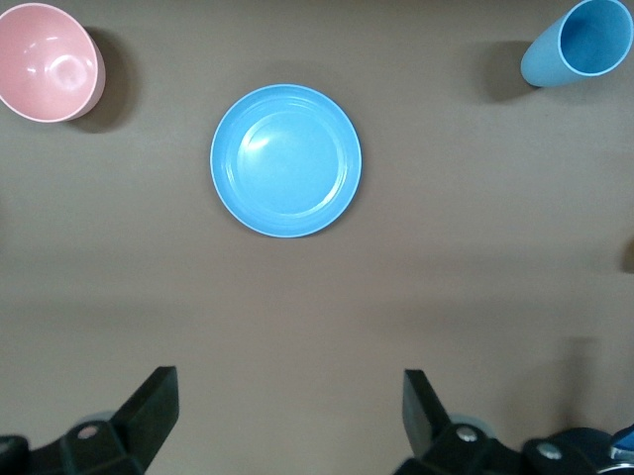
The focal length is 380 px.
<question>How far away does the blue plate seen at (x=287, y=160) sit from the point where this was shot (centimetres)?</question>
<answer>The blue plate seen at (x=287, y=160) sits about 52.0cm away.</answer>
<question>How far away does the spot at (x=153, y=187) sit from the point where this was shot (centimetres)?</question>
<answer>The spot at (x=153, y=187) sits about 53.4cm away.</answer>
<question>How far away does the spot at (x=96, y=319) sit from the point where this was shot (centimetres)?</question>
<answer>The spot at (x=96, y=319) sits about 56.7cm away.</answer>
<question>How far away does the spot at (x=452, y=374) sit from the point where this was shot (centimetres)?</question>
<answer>The spot at (x=452, y=374) sits about 57.4cm away.</answer>
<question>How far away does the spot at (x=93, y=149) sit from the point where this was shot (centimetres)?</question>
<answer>The spot at (x=93, y=149) sits about 52.6cm away.</answer>
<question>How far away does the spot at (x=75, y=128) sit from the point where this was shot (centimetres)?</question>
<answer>The spot at (x=75, y=128) sits about 52.2cm away.</answer>
